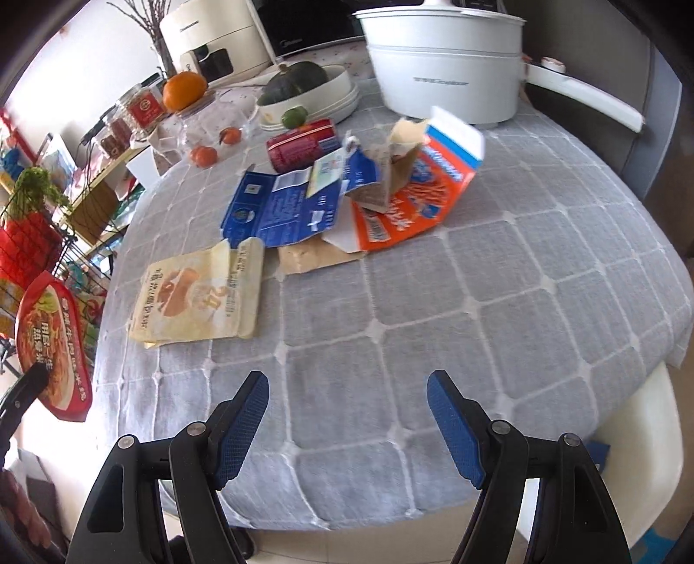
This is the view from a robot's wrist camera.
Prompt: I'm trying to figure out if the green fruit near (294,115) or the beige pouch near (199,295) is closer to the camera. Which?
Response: the beige pouch

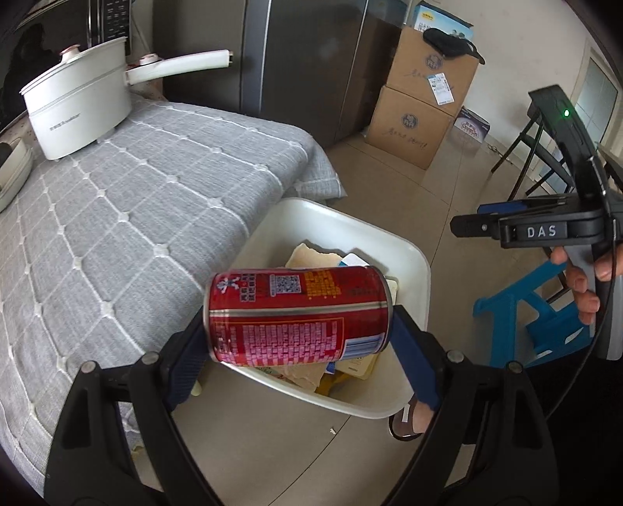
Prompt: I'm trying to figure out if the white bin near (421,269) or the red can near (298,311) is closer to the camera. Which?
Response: the red can

